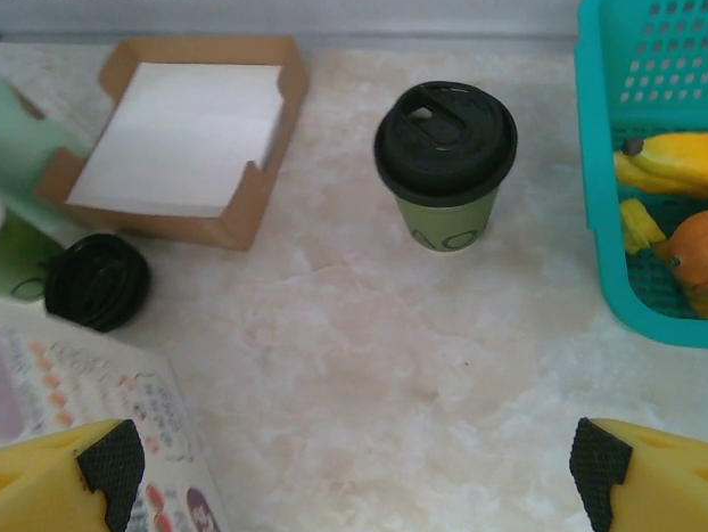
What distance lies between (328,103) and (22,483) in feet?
1.470

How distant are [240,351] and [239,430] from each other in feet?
0.205

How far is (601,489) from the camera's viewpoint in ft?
0.272

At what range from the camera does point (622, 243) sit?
0.235 m

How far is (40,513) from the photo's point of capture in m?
0.066

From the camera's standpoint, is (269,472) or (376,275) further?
(376,275)

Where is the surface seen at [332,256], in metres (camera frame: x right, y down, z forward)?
(-0.018, -0.008, 0.389)

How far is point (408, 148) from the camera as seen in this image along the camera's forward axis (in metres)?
0.269

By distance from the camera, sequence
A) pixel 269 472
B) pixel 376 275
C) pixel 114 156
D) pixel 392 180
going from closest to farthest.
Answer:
pixel 392 180, pixel 269 472, pixel 376 275, pixel 114 156

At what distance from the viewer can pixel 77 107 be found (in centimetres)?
54.8

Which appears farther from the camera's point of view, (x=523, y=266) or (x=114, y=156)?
(x=114, y=156)

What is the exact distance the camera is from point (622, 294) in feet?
0.738

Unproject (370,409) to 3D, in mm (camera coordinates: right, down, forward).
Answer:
(12, 106, 329)

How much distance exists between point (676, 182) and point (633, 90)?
0.112 metres

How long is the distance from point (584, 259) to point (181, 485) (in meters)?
0.329

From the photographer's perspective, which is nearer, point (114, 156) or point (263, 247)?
point (263, 247)

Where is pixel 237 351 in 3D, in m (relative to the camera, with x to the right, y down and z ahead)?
(-0.097, 0.071, 0.371)

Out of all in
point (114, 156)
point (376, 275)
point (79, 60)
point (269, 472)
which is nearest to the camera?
point (269, 472)

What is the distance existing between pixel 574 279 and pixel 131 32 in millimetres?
636

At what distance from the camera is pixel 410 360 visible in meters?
0.339

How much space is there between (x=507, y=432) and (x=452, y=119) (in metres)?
0.211

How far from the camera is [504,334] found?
0.332 meters

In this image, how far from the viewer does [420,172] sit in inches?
10.27
